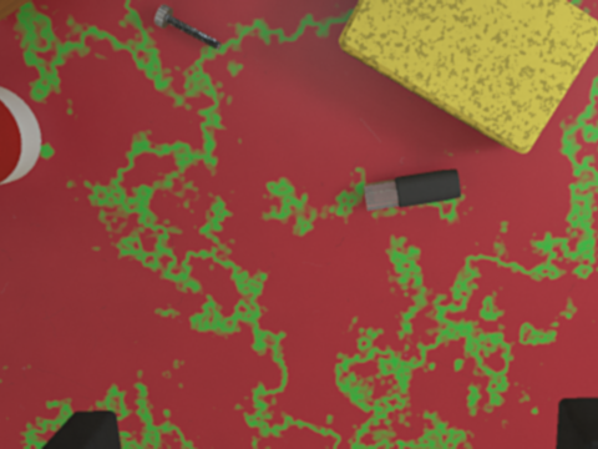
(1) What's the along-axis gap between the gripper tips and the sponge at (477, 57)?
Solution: 13.4 centimeters
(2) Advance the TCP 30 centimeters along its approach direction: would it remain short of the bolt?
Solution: no
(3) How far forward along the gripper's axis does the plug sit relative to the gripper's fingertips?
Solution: 15.4 centimeters
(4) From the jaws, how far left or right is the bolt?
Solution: 8.0 centimeters left
